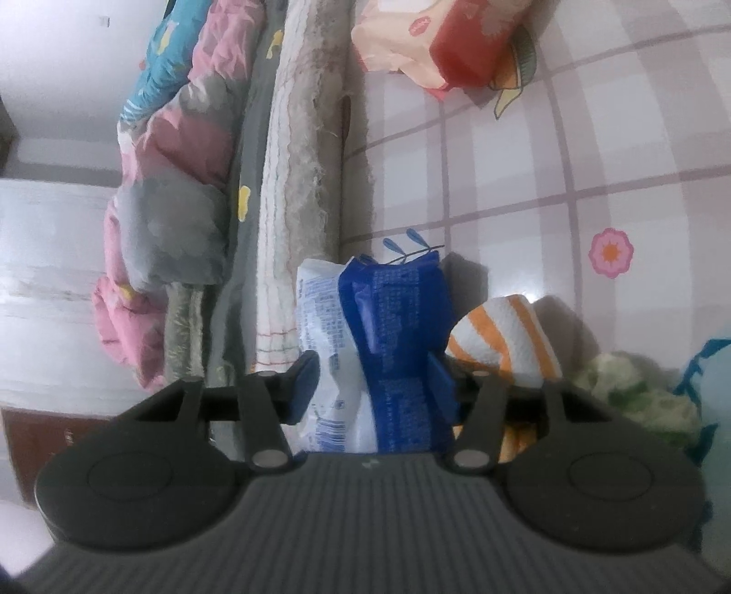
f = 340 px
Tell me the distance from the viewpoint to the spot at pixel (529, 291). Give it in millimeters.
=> 159 millimeters.
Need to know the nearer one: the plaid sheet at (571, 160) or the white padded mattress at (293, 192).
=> The plaid sheet.
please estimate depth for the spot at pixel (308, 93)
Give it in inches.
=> 10.1 inches.
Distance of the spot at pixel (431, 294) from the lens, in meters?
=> 0.148 meters.
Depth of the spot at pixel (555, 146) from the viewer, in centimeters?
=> 14.7 centimeters.
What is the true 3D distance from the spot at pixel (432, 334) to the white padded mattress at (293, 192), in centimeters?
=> 15.7 centimeters.
